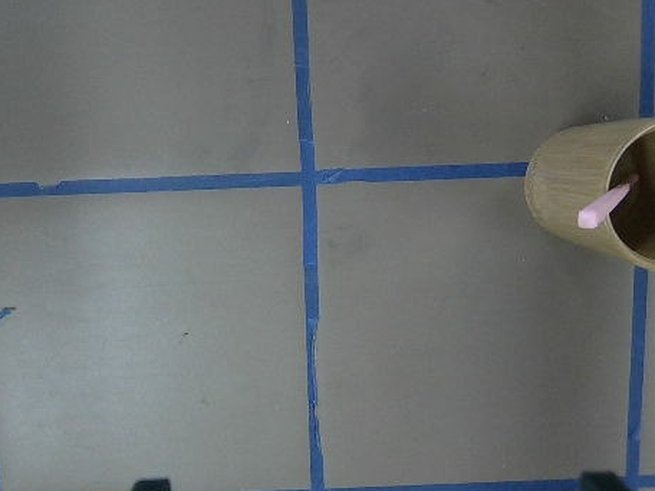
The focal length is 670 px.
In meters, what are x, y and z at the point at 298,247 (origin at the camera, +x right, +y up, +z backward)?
(-0.021, -0.002, -0.478)

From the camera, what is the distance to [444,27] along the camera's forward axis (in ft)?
1.50

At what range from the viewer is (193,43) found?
457mm

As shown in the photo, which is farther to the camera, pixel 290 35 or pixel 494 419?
pixel 494 419

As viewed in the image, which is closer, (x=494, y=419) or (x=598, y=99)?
(x=598, y=99)

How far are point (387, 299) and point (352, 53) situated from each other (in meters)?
0.17

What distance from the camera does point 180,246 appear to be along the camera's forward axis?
0.48 m

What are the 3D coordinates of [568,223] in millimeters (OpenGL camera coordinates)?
(147, 14, -409)

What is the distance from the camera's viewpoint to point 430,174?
47.3 centimetres

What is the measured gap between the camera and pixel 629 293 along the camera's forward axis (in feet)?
1.60

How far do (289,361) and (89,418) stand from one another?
0.508 ft

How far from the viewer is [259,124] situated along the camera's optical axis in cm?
46.6

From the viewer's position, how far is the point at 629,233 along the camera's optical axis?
1.468 ft

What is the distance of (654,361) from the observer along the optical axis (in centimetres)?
49.5

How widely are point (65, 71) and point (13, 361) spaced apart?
0.21 metres

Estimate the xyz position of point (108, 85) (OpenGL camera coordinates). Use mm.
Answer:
(-151, 110, -460)

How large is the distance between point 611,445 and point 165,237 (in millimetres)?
365

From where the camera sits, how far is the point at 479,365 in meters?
0.49

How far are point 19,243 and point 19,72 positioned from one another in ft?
0.39

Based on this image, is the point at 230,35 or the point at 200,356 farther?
the point at 200,356

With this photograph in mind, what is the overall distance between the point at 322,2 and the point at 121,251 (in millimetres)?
224
